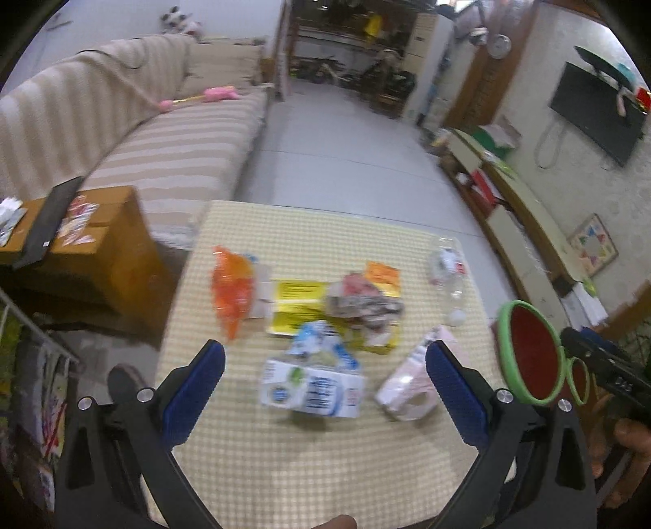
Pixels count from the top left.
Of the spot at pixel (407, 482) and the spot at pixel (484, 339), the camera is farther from the spot at pixel (484, 339).
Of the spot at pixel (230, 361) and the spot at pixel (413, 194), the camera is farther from the spot at pixel (413, 194).
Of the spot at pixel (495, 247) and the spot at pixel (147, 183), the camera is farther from the spot at pixel (495, 247).
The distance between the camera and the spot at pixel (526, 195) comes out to 46 inches.
